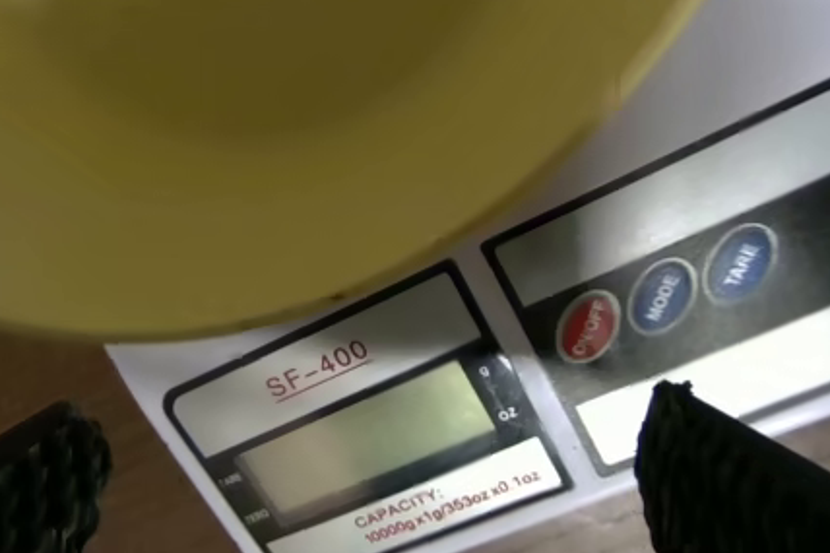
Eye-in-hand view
The remaining forward travel before the fingers are even with the white scale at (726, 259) is 2.6 cm.
Measured against the claw, the pale yellow bowl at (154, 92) lies left.
The lateral shift required before the jaws line up with the white scale is 6.4 cm right.
